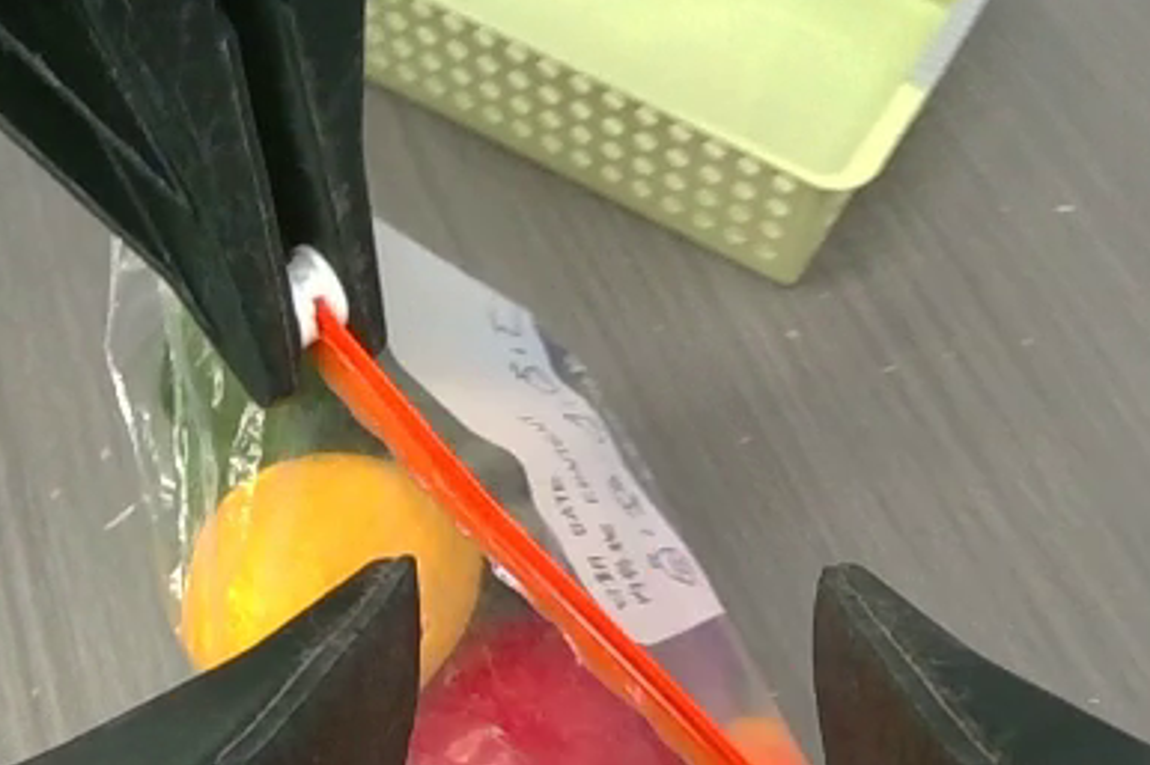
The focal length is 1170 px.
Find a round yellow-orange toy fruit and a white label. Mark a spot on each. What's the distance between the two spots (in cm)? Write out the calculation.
Round yellow-orange toy fruit: at (311, 519), depth ~ 21.9 cm
White label: at (472, 343), depth ~ 25.0 cm
Offset across the image ~ 4.4 cm
Depth offset = 25.0 - 21.9 = 3.1 cm
Straight-line distance = sqrt(offset across the image**2 + depth offset**2) = sqrt(4.4**2 + 3.1**2) = 5.4 cm
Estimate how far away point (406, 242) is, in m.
0.258
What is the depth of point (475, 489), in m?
0.187
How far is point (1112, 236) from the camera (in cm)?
52.3
